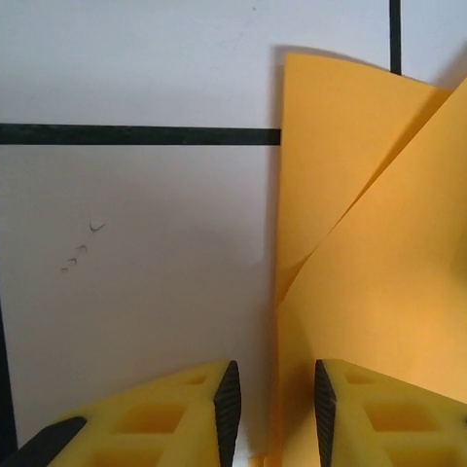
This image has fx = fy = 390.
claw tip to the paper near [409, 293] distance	47 millimetres.
